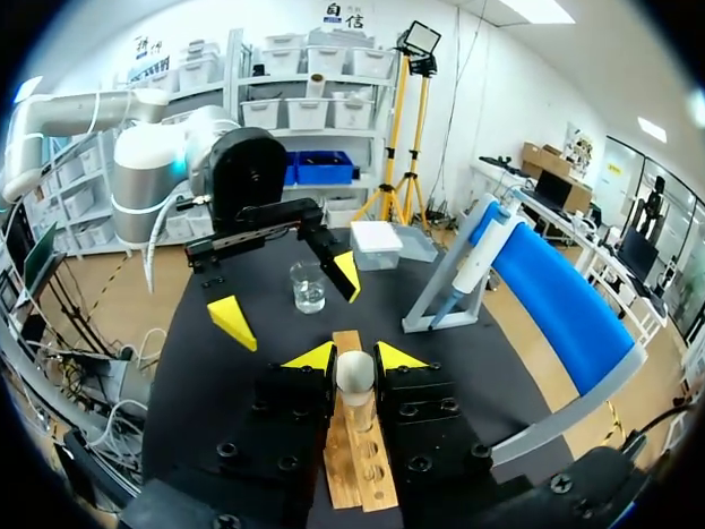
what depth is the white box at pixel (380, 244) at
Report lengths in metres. 0.554 m
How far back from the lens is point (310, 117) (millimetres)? 1379 mm
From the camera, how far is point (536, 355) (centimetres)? 116.4 cm
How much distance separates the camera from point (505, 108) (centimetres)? 197.4 cm
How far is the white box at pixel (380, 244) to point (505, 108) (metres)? 2.916 m
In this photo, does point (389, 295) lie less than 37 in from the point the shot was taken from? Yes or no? Yes
